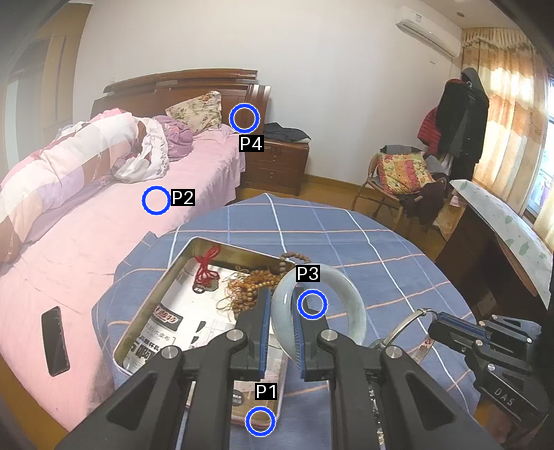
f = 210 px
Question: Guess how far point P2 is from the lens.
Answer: 67.4 centimeters.

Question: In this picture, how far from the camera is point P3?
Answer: 27.7 centimeters.

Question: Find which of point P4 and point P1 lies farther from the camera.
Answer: Point P4.

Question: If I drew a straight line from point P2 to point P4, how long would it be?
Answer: 127.2 centimeters.

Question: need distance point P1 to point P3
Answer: 16.9 centimeters.

